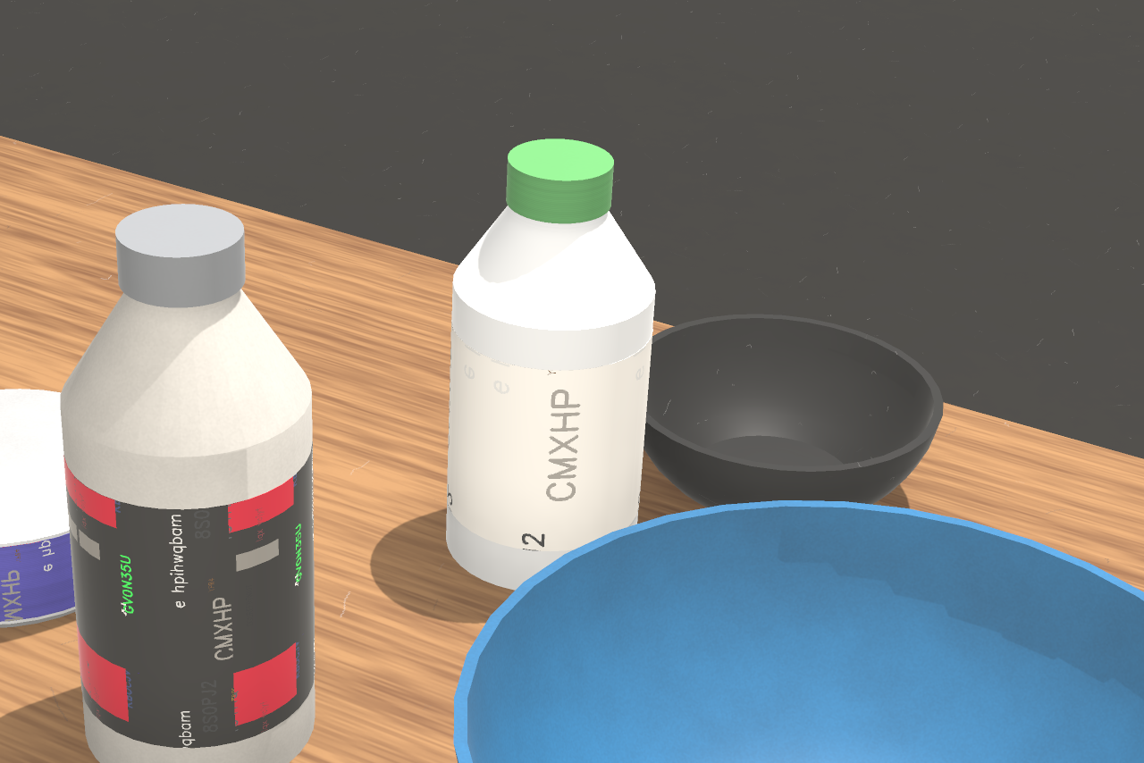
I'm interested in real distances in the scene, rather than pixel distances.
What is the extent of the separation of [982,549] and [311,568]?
0.173m

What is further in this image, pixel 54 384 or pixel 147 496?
pixel 54 384

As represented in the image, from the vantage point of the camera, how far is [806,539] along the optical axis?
21.80 inches

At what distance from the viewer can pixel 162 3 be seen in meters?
2.959

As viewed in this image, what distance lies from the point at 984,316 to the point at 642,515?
1.619 m

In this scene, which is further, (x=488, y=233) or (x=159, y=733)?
(x=488, y=233)

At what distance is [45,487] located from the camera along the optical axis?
0.601 metres

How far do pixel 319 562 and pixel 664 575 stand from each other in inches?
5.37

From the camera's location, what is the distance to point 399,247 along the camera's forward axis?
7.566 feet

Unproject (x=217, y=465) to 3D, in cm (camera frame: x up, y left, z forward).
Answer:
(-2.0, 8.4, 49.7)

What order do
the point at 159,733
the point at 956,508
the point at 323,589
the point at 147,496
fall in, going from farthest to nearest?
1. the point at 956,508
2. the point at 323,589
3. the point at 159,733
4. the point at 147,496

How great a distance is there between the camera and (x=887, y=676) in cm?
55.5

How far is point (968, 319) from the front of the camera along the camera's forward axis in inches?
87.50

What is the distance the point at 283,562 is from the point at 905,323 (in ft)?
5.701

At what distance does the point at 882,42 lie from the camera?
116.91 inches

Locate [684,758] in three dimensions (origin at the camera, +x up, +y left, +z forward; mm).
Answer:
(-97, -29, 541)

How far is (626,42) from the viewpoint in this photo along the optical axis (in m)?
2.916
